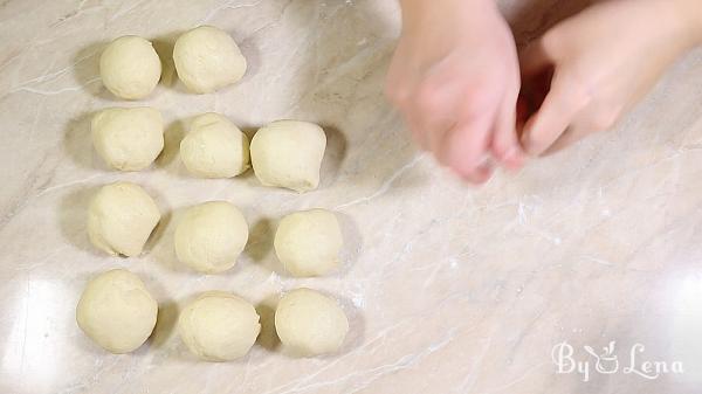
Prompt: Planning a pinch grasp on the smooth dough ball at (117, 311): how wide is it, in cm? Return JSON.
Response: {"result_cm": 5.3}

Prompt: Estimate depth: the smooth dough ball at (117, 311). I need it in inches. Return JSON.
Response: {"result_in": 32.5}

